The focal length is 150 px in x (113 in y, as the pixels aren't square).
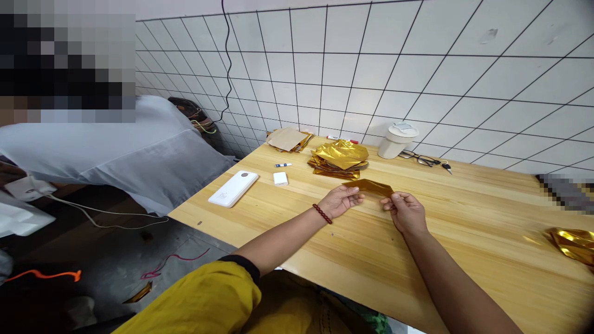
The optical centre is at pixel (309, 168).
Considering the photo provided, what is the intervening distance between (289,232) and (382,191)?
0.248 m

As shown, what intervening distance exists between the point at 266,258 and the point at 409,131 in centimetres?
56.9

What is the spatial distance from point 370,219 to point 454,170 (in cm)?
42.9

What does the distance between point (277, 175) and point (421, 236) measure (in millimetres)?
405

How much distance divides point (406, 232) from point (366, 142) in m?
0.465

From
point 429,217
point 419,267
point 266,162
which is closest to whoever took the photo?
point 419,267

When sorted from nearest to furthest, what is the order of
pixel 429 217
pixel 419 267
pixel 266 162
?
pixel 419 267 < pixel 429 217 < pixel 266 162

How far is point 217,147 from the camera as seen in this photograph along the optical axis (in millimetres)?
1193

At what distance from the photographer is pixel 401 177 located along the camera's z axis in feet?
1.605

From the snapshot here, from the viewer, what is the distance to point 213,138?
108.4cm

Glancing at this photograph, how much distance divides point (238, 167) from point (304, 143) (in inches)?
11.20

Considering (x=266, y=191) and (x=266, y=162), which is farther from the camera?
(x=266, y=162)

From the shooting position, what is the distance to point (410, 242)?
1.042 feet

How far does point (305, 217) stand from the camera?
34.7 centimetres

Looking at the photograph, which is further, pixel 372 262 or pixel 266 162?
pixel 266 162

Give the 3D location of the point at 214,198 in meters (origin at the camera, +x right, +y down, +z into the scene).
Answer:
(-0.258, 0.108, 0.399)

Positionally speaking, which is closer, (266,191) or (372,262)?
(372,262)

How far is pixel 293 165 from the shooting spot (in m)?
0.533

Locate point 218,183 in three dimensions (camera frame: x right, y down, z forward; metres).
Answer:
(-0.300, 0.064, 0.482)

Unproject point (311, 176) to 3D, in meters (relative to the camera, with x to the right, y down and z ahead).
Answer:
(0.008, 0.038, 0.497)

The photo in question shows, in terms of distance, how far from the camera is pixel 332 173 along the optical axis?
502 millimetres

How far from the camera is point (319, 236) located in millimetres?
349

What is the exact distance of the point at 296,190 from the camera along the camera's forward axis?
0.451 metres
